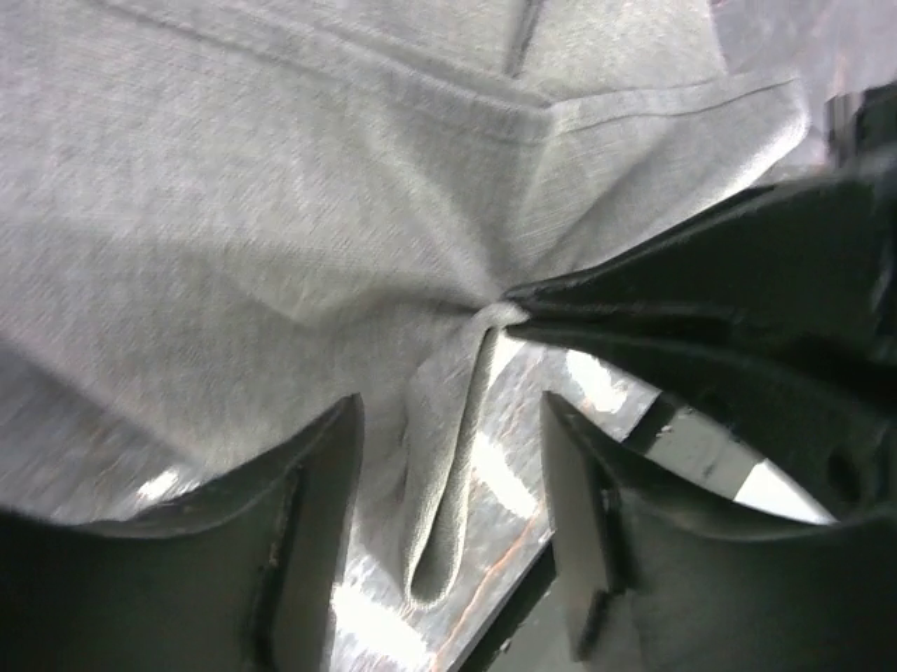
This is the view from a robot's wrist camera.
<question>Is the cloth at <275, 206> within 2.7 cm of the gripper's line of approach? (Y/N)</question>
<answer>N</answer>
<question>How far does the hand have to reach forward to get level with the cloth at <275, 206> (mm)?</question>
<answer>Approx. 36 mm</answer>
